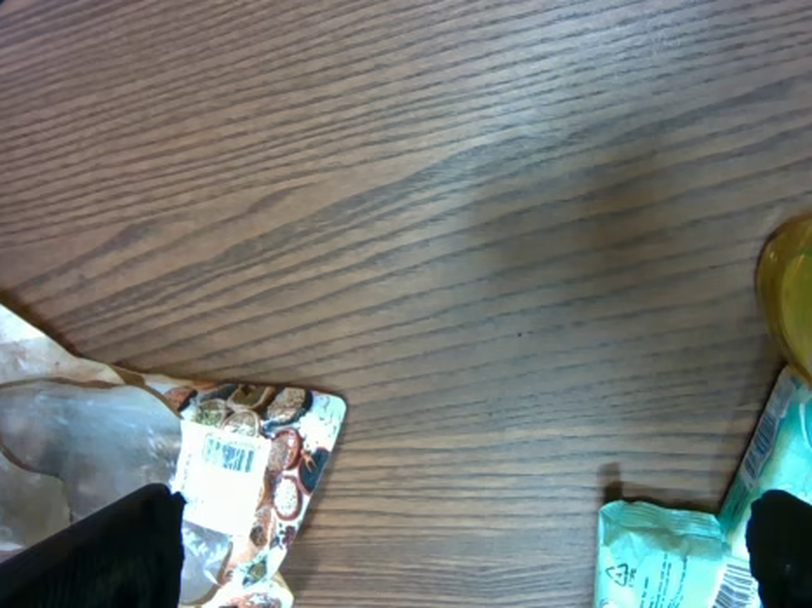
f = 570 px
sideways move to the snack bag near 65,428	21 centimetres to the left
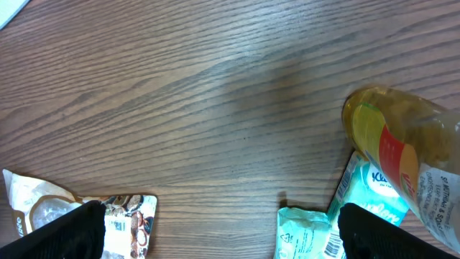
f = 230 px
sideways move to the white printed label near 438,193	8 centimetres to the right
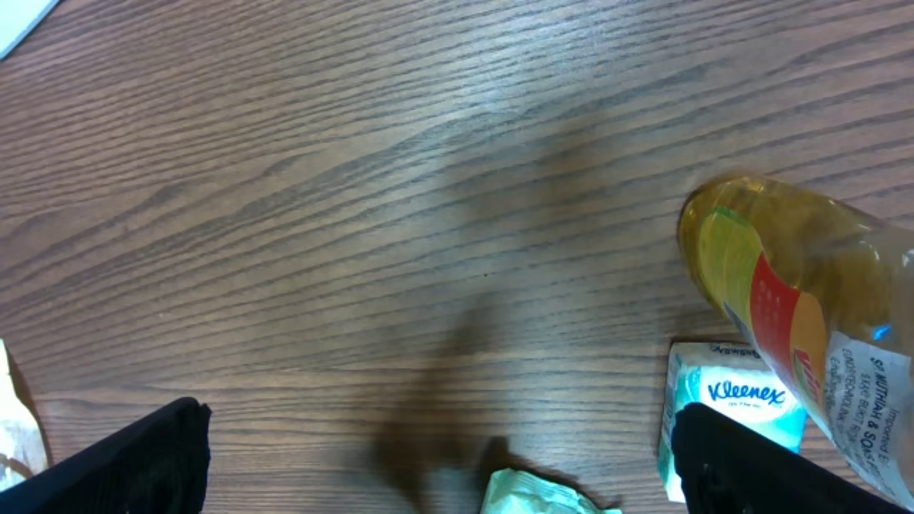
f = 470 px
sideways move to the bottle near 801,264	9 centimetres to the right
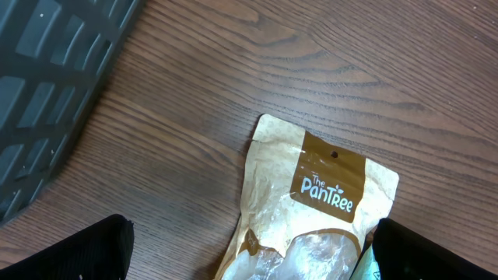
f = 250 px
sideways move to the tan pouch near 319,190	6 centimetres to the right
